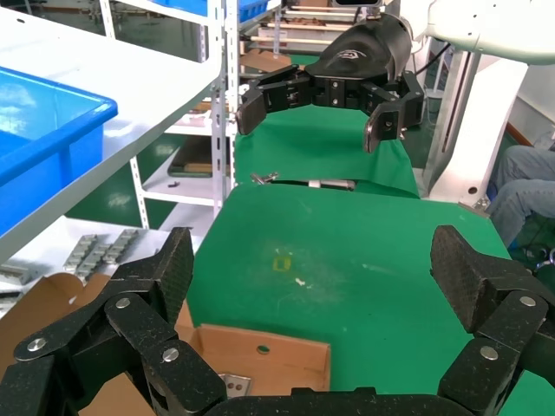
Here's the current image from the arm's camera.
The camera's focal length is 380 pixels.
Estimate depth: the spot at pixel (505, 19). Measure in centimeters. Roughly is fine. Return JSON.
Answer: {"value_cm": 49}
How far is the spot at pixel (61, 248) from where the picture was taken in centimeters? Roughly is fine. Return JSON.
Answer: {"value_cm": 78}
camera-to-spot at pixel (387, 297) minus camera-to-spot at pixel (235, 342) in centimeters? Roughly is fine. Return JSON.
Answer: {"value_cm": 12}
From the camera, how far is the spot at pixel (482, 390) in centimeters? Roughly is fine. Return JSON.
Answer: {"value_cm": 7}
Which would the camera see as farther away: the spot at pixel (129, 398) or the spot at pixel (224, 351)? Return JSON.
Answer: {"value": "spot at pixel (224, 351)"}
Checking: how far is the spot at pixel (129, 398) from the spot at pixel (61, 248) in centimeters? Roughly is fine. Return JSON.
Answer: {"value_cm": 48}
